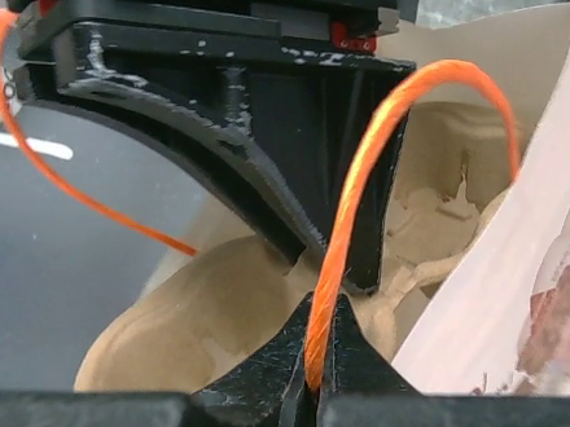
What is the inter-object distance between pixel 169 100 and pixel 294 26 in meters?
0.043

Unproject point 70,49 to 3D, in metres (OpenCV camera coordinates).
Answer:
(-0.044, -0.034, 0.113)

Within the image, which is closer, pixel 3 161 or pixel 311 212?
pixel 311 212

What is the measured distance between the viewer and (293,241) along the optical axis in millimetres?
198

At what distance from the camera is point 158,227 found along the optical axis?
0.562 meters

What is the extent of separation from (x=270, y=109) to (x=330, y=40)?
2.9 cm

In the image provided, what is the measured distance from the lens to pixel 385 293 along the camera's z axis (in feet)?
0.609

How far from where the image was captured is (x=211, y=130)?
134mm

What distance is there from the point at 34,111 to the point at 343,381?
27.11 inches

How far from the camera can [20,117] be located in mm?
681

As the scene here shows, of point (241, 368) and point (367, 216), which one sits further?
point (367, 216)

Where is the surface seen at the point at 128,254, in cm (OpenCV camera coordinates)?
(-16.6, 4.5, 56.7)

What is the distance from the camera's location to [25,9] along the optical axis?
5.44 inches

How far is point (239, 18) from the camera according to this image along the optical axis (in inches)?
5.05

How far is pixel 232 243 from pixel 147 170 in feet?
1.298

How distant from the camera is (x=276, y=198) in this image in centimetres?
15.9

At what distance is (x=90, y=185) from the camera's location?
612 mm

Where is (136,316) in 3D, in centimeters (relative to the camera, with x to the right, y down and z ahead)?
(-5.8, 4.1, 20.5)

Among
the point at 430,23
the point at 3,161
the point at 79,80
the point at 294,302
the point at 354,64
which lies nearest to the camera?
the point at 79,80

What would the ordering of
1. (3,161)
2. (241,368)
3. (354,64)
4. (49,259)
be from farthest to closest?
(3,161)
(49,259)
(354,64)
(241,368)

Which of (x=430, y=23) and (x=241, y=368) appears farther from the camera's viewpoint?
(x=430, y=23)

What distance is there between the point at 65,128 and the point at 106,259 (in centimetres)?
18.2

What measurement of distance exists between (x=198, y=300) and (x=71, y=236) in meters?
0.437
